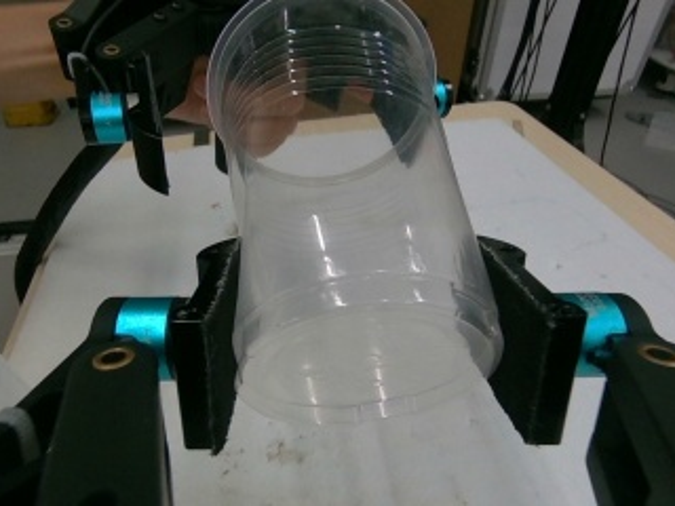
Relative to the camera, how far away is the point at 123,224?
0.419 meters

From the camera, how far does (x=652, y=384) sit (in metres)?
0.063

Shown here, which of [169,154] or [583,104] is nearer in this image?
[169,154]

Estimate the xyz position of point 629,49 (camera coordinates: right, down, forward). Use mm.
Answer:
(1323, -926, 2156)

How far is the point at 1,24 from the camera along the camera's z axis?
25.2 cm

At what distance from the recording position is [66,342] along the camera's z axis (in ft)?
1.018

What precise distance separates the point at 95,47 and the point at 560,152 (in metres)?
0.547

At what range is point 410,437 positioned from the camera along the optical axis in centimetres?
26.0

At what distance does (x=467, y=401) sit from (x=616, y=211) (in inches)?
12.03

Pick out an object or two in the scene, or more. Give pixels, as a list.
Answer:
- cup (351, 275)

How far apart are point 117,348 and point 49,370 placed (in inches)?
11.22

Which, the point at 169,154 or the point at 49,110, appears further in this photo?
the point at 49,110

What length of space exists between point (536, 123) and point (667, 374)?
63.7 centimetres

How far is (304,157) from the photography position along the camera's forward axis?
90 millimetres

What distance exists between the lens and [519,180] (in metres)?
0.478

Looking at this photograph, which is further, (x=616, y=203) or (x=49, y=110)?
(x=49, y=110)

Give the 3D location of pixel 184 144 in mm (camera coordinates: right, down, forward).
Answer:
(-194, -138, 568)

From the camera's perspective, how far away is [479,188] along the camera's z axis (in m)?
0.463
